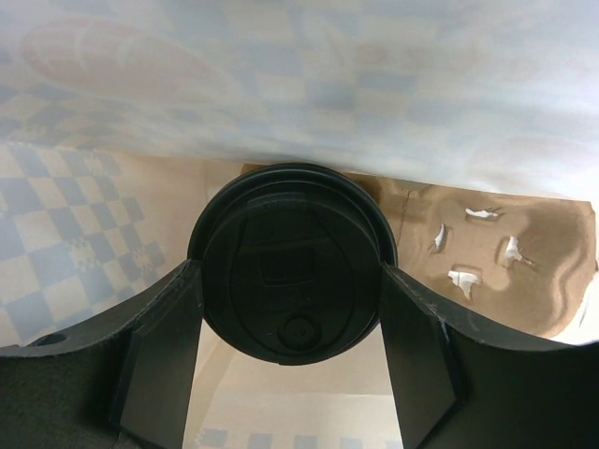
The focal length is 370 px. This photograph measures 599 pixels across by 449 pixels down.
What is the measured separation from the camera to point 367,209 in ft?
0.475

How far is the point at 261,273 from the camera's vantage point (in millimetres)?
140

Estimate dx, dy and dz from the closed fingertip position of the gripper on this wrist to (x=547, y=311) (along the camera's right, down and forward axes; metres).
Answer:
(0.153, 0.034, 0.072)

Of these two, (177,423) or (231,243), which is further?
(231,243)

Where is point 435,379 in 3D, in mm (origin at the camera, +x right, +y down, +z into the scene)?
(33, 37, 89)

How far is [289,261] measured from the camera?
0.457 feet

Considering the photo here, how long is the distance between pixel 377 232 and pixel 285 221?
0.126 ft

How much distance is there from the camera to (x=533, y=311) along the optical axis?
227 millimetres

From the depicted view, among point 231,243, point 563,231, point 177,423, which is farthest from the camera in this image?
point 563,231

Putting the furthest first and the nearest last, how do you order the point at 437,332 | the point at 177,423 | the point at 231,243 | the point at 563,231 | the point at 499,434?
the point at 563,231 > the point at 231,243 > the point at 177,423 > the point at 437,332 > the point at 499,434

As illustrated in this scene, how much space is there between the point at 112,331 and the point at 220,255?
0.061 m

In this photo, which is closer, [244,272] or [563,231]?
[244,272]

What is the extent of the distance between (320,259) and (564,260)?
0.549ft

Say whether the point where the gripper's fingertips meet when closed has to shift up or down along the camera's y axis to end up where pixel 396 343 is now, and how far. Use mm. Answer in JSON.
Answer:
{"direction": "down", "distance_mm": 21}

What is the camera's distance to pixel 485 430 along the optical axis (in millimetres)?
69

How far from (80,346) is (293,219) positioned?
8.2 cm

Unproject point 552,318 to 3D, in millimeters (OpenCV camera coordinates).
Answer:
(152, 55, 219)

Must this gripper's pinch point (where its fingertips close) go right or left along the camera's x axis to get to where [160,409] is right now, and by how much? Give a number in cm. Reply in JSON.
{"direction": "left", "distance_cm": 3.4}

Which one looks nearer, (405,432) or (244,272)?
(405,432)

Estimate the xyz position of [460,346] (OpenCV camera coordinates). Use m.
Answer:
(0.033, 0.025, 0.076)

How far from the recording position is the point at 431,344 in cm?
9.1

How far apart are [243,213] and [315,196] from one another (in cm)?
2.7

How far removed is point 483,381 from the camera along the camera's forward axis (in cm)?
6.6

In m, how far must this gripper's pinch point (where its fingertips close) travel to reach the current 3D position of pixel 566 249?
0.173

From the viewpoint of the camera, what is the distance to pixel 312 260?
13.9 centimetres

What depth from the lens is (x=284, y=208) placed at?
0.133 meters

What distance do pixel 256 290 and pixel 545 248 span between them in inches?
7.35
